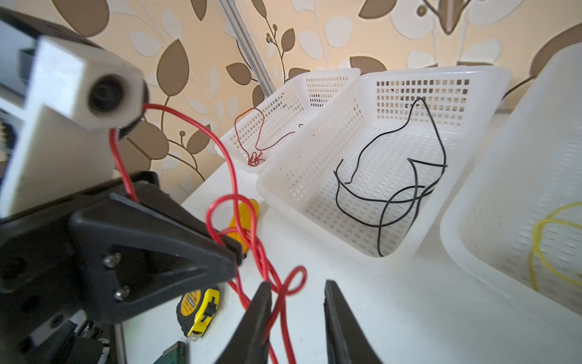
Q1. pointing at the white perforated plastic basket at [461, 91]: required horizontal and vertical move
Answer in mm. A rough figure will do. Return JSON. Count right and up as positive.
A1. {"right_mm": 274, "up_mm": 53}

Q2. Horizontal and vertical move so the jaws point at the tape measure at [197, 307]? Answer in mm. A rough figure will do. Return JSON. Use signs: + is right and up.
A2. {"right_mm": -159, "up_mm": -234}

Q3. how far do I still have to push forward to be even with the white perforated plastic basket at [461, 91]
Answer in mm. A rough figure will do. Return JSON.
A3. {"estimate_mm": 296}

